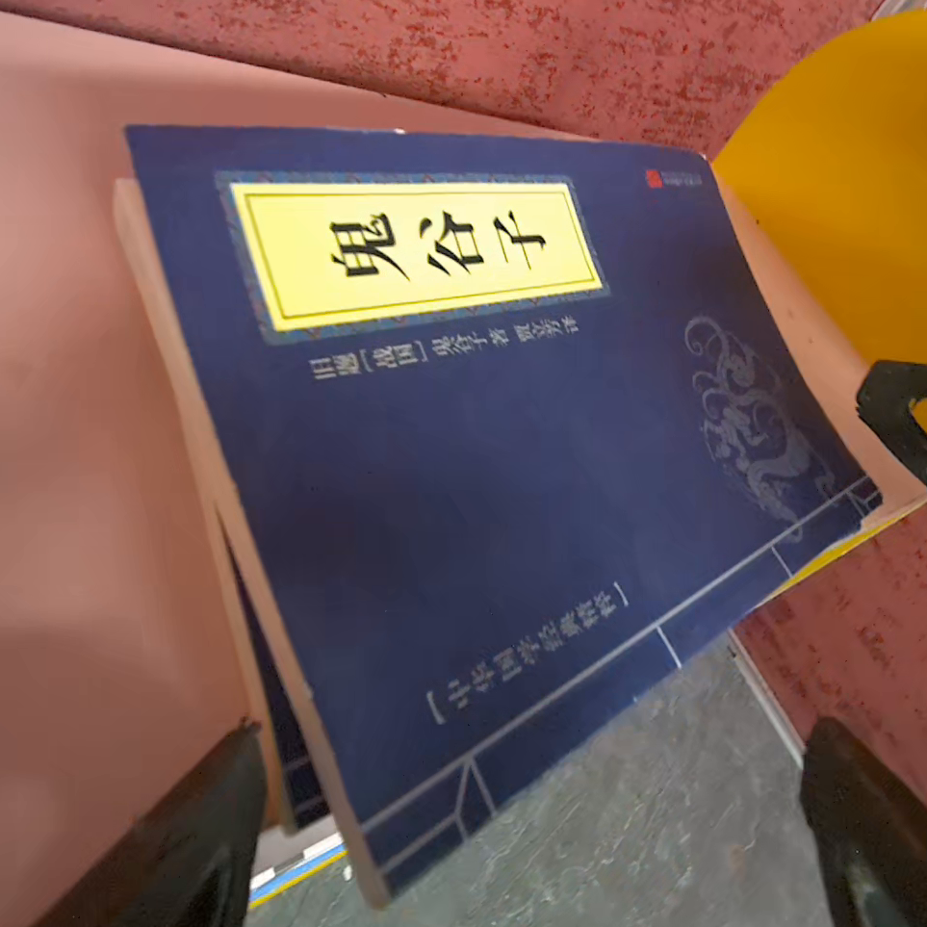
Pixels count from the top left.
[request] If the navy book at (525, 462) and the yellow label at (358, 250) are sorted by x with reverse=False, which ends up last, the yellow label at (358, 250) or the navy book at (525, 462)?
[reply] the navy book
[request] If a pointer moved straight across the picture from left to right, would it pass the navy book at (525, 462) before the yellow label at (358, 250)?
[reply] no
